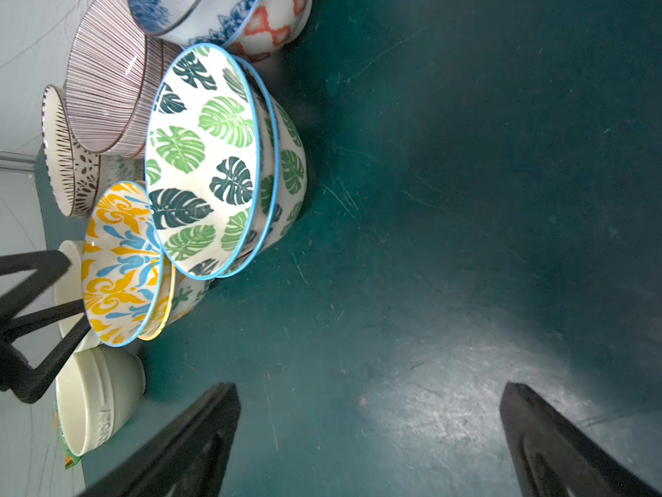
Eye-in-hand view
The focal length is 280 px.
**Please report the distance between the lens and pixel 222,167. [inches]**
Pixel 222,167 sits about 9.1 in away.

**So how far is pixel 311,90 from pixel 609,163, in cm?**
~18.1 cm

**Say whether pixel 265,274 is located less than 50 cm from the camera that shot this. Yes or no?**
Yes

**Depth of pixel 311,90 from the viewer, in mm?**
205 mm or so.

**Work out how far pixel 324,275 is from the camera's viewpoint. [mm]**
That's 202 mm.

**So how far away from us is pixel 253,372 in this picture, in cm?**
25.1 cm or so.

